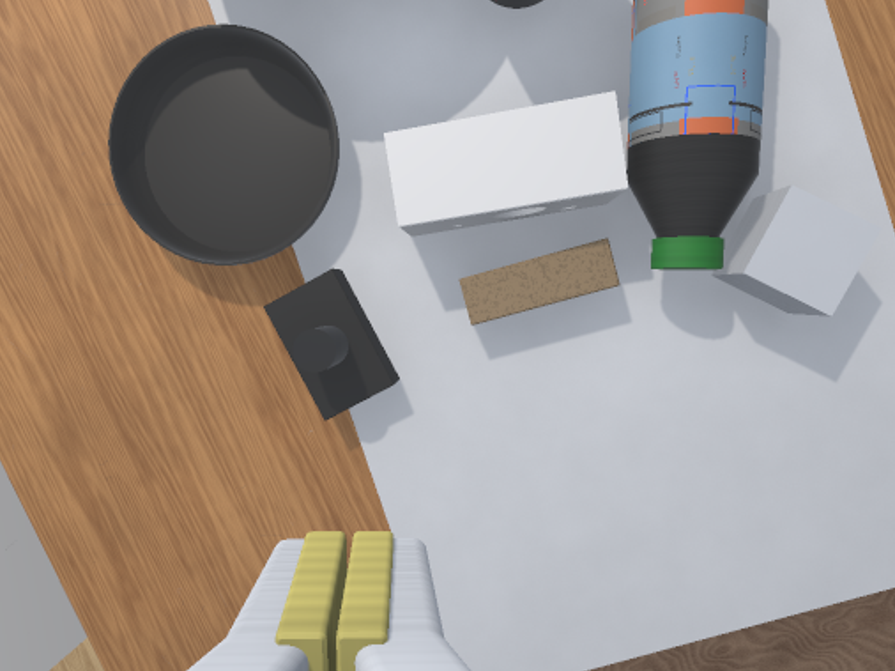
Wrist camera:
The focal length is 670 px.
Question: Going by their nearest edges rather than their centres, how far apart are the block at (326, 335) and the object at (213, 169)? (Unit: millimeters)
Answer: 19

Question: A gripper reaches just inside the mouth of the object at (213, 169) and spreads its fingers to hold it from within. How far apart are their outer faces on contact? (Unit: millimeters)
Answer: 109

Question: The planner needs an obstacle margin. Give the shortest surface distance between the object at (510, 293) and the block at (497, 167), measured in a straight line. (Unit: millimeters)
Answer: 17

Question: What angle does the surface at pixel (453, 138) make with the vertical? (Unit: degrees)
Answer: 90

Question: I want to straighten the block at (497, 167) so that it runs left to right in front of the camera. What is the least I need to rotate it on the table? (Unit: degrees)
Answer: 9

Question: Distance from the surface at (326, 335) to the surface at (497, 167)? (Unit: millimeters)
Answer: 102

